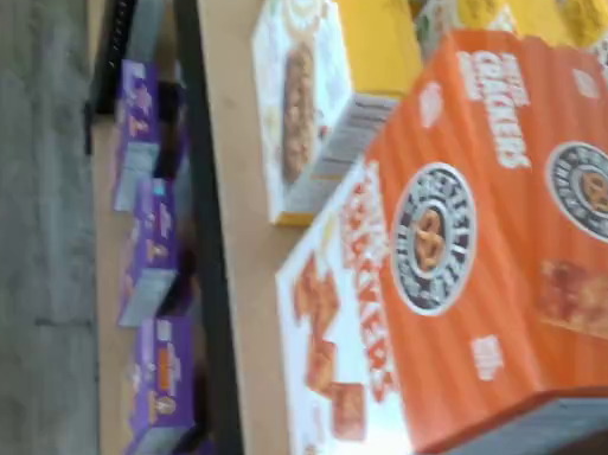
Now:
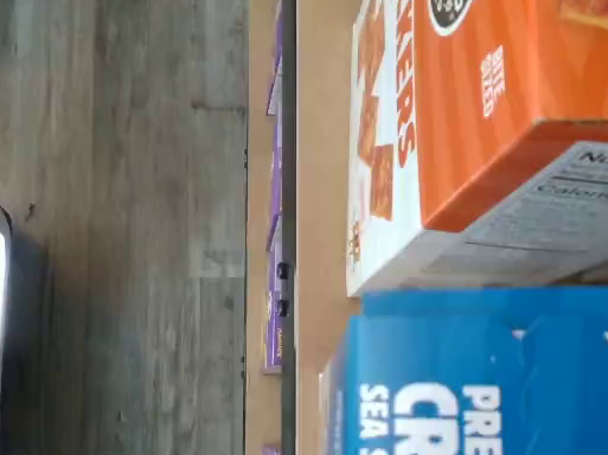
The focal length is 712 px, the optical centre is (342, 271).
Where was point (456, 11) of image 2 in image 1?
[436, 301]
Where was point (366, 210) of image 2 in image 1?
[326, 434]
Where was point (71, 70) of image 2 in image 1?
out of view
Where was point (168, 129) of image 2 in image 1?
[10, 348]
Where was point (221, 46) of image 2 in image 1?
[65, 264]
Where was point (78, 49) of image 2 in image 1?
out of view
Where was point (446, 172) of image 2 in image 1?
[441, 413]
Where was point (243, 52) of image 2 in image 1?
[88, 269]
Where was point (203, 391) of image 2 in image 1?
out of view
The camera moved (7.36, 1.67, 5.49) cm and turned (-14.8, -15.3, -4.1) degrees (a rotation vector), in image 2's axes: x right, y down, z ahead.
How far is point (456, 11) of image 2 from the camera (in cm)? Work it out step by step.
Same point in image 1: (436, 301)
Lens distortion: small
Corrected for the turn = (436, 301) rotated by (14.8, 15.3, 4.1) degrees = (651, 124)
Disparity in x = 651 − 456 = 195 px
Pixels from centre = 651 − 342 = 309 px
Depth = (focal length × move right − pixels from centre × move ahead) ÷ disparity = (712 × 7.36 − 309 × 5.49) ÷ 195 = (5240.32 − 1696.41) ÷ 195 = 3543.91 ÷ 195 = 18.2 cm
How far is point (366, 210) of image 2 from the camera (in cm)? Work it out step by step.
Same point in image 1: (326, 434)
Lens distortion: small
Corrected for the turn = (326, 434) rotated by (14.8, 15.3, 4.1) degrees = (513, 254)
Disparity in x = 513 − 366 = 147 px
Pixels from centre = 513 − 342 = 171 px
Depth = (focal length × move right − pixels from centre × move ahead) ÷ disparity = (712 × 7.36 − 171 × 5.49) ÷ 147 = (5240.32 − 938.79) ÷ 147 = 4301.53 ÷ 147 = 29.3 cm
